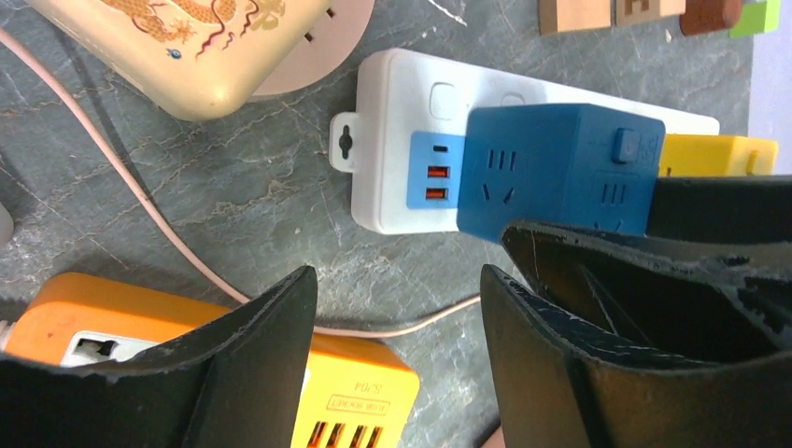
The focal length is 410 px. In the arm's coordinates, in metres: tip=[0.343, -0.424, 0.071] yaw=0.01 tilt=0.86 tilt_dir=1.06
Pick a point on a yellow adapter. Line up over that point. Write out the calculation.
Yellow adapter: pixel (700, 156)
Where the gripper would land: (337, 246)
Gap right in the picture ≈ 0.172 m
Gap up in the picture ≈ 0.044 m
Picture right, in the arm's axes = (cos(yaw), sin(yaw)) = (cos(0.01), sin(0.01)) = (1.000, 0.010)
Picture up, in the arm's axes = (-sin(yaw), cos(yaw)) = (-0.010, 1.000)
Move = gap right * picture right + gap up * picture up = 0.172 * (1.000, 0.010) + 0.044 * (-0.010, 1.000) = (0.172, 0.046) m
New position = tip + move = (0.343, -0.424) + (0.172, 0.046) = (0.515, -0.378) m
Distance to move = sqrt(0.172^2 + 0.046^2) = 0.178 m
Lined up before the move (within 0.02 m)? 0.178 >= 0.02, so no
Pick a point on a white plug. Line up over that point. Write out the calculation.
White plug: pixel (394, 139)
Where the gripper would land: (337, 246)
Gap right in the picture ≈ 0.014 m
Gap up in the picture ≈ 0.051 m
Picture right, in the arm's axes = (cos(yaw), sin(yaw)) = (cos(0.01), sin(0.01)) = (1.000, 0.010)
Picture up, in the arm's axes = (-sin(yaw), cos(yaw)) = (-0.010, 1.000)
Move = gap right * picture right + gap up * picture up = 0.014 * (1.000, 0.010) + 0.051 * (-0.010, 1.000) = (0.013, 0.051) m
New position = tip + move = (0.343, -0.424) + (0.013, 0.051) = (0.356, -0.373) m
Distance to move = sqrt(0.013^2 + 0.051^2) = 0.053 m
Lined up before the move (within 0.02 m)? 0.053 >= 0.02, so no
